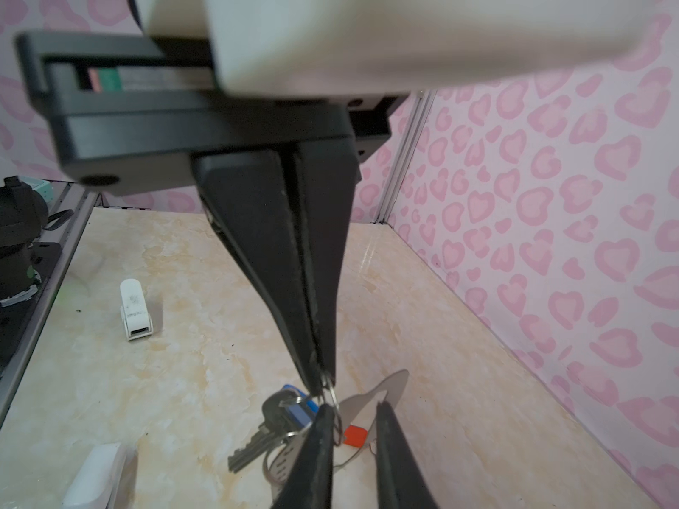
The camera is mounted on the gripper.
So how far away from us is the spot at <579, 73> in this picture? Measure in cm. 48.9
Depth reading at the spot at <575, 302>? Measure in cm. 48.8
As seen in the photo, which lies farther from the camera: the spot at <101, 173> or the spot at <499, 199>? spot at <499, 199>
